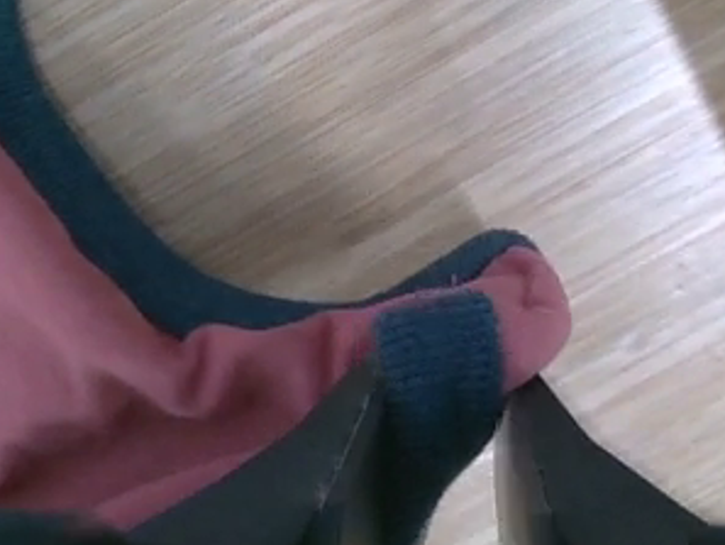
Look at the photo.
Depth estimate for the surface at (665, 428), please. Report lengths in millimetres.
about 205 mm
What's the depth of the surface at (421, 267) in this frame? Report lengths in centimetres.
about 19.7 cm
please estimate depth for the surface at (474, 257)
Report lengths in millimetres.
about 188 mm
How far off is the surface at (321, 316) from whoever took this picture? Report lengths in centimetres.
about 18.5 cm
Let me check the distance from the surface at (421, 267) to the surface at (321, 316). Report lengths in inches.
about 1.0 in
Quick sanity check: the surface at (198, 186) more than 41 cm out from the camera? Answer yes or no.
no
